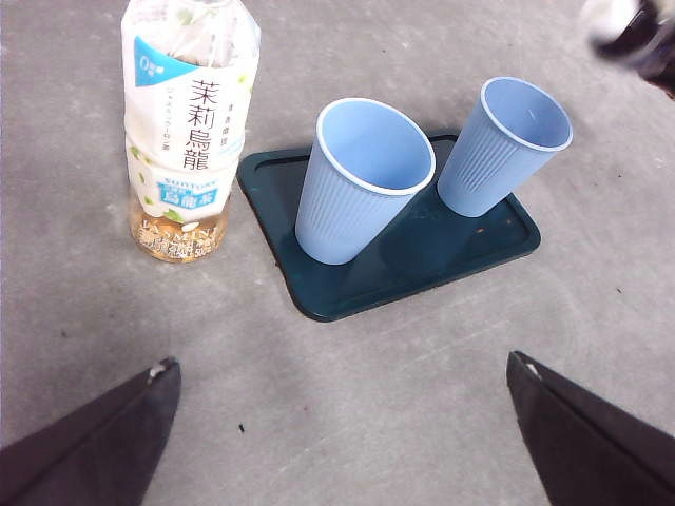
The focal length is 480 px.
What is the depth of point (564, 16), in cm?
83.2
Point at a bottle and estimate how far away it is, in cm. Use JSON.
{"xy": [191, 52], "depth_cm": 21.5}
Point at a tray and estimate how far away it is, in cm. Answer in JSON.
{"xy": [432, 247], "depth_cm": 43.8}
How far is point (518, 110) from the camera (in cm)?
43.9
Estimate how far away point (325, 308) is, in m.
0.364
